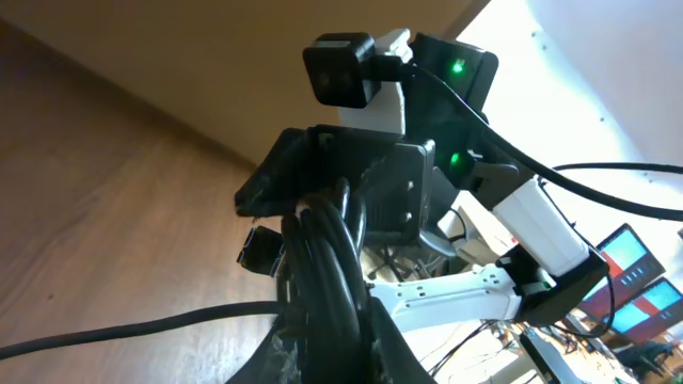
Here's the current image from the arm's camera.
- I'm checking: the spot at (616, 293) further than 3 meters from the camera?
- no
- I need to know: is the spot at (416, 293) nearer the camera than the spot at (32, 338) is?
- no
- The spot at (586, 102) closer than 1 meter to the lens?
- no
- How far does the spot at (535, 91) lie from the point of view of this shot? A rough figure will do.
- 2.61 meters
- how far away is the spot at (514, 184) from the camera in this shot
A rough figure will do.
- 0.33 meters
